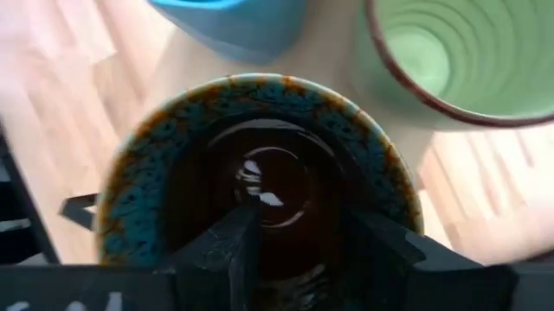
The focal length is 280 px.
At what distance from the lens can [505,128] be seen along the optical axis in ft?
0.287

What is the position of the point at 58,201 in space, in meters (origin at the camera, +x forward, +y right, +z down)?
(0.375, -0.292, 0.061)

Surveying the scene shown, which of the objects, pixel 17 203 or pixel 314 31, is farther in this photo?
pixel 17 203

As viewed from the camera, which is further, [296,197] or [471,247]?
[471,247]

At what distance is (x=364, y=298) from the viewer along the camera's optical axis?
0.275 ft

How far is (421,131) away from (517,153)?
217mm

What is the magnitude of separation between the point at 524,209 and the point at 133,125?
1.581ft

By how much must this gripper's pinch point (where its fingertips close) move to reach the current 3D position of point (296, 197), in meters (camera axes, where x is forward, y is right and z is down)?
(0.038, 0.001, 0.003)

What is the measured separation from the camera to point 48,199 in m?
0.376

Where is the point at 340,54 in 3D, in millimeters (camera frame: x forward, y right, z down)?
(194, 46, -71)

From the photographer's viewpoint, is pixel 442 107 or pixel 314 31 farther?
pixel 314 31

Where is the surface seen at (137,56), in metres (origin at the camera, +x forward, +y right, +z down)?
(0.359, -0.177, -0.129)

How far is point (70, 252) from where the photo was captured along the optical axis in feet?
1.228

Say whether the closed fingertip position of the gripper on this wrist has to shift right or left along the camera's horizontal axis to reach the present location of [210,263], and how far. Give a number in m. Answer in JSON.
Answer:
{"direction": "left", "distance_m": 0.024}

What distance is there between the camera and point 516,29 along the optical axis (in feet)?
0.386

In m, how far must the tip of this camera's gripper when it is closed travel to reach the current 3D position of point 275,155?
0.041

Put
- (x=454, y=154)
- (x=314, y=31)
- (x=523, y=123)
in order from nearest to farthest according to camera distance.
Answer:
(x=523, y=123)
(x=314, y=31)
(x=454, y=154)

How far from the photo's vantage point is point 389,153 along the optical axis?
8.4cm

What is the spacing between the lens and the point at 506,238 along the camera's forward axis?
12.64 inches

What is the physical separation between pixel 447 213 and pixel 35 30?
1.886 feet

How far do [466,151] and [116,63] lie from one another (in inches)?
17.49

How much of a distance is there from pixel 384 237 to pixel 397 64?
0.178ft

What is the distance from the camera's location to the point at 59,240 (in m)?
0.376

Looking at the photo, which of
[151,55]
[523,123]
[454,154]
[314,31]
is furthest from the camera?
[151,55]

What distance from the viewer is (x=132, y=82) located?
36.1cm

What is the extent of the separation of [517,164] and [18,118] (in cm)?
63.1

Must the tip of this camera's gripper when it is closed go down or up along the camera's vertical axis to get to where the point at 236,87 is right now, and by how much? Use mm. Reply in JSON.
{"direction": "up", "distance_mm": 40}
